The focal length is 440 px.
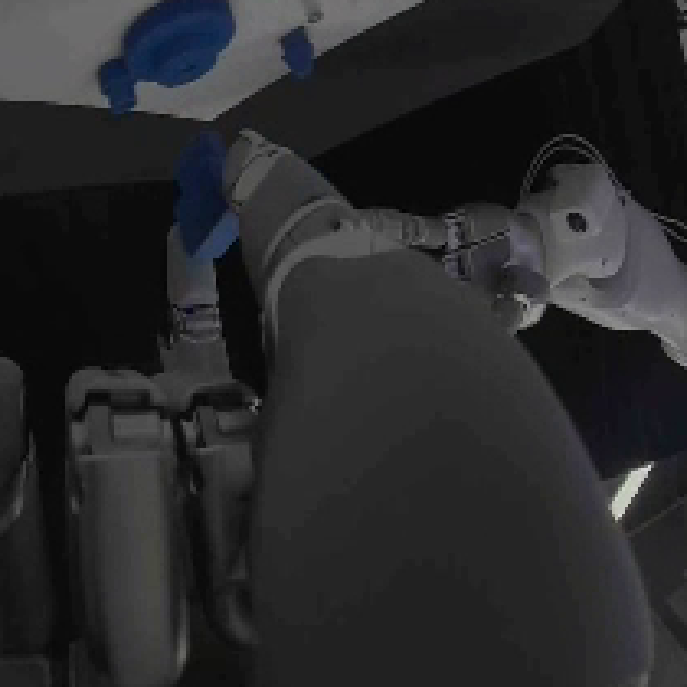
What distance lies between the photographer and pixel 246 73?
305mm

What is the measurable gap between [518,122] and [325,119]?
92.5cm

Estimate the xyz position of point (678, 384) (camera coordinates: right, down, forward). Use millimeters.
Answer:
(1197, 122, 1323)

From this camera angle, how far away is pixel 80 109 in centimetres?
23.3

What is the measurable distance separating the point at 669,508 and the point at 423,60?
3.285m

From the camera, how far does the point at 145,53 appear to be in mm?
188

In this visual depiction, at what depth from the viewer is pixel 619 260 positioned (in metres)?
0.354

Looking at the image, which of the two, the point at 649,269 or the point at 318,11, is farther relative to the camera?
the point at 649,269

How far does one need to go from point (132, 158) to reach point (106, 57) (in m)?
0.200

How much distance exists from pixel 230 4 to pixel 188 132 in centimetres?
19.9

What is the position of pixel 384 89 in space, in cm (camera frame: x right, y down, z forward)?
(5.6, -25.7, 52.3)

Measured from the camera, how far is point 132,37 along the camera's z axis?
0.591 feet

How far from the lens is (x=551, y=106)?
4.069 ft

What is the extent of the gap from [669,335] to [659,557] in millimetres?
2862

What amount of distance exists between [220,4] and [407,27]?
0.207 meters

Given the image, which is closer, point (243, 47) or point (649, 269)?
point (243, 47)

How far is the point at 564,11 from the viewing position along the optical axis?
0.414 meters

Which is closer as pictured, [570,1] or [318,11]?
[318,11]

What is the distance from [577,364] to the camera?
51.28 inches

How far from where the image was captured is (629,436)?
4.612ft

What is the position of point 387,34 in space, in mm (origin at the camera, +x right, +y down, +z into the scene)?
(42, -213, 343)
